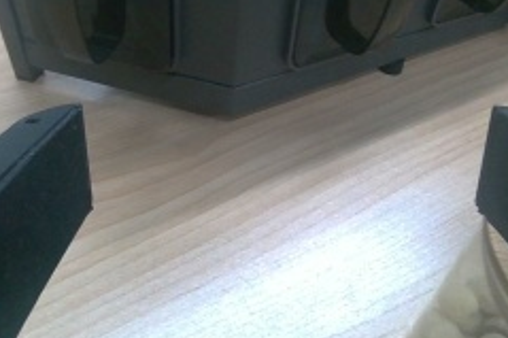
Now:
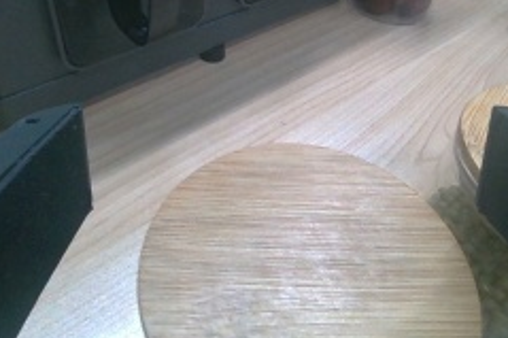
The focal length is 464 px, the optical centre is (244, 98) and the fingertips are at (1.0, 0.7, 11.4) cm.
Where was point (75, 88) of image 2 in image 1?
[285, 85]
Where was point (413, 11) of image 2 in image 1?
out of view
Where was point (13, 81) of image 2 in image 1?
[246, 74]
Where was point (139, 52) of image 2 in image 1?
[347, 58]
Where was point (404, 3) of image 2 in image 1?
out of view
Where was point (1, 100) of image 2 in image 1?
[232, 89]
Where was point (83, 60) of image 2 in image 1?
[302, 61]
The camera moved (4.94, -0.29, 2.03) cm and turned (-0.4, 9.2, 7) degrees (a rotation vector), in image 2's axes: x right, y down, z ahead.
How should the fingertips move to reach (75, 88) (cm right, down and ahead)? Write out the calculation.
Match in image 1: (285, 85)
Lens distortion: small
With the camera's turn undone = (285, 85) rotated by (0.4, -9.2, -7) degrees = (208, 81)
Shift in x = 208 - 75 = 133 px
Pixels from centre = 208 - 244 = -36 px
Depth = (focal length × move right - pixels from centre × move ahead) / shift = (464 × 4.94 - (-36) × 2.03) / 133 = (2292.16 - (-73.08)) / 133 = 2365.24 / 133 = 17.8 cm
Right of the camera = (x - centre x) × depth / focal length = (75 - 244) × 17.8 / 464 = -6.5 cm
Down from the camera = (y - centre y) × depth / focal length = (88 - 98) × 17.8 / 464 = -0.4 cm
From the fingertips = (right, down, depth) - fingertips = (-6.5, -0.4, 17.8) - (1.0, 0.7, 11.4) = (-7.5, -1.1, 6.4) cm
Between the fingers? no
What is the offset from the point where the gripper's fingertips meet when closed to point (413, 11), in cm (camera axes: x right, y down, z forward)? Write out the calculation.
Match in image 1: out of view, so can't triangulate
Estimated depth ≈ 26.2 cm
Right of the camera = (x - centre x) × depth / focal length = (413 - 244) × 26.2 / 464 = 9.5 cm
Down from the camera = (y - centre y) × depth / focal length = (11 - 98) × 26.2 / 464 = -4.9 cm
From the fingertips = (right, down, depth) - fingertips = (9.5, -4.9, 26.2) - (1.0, 0.7, 11.4) = (8.5, -5.6, 14.8) cm
Between the fingers? no
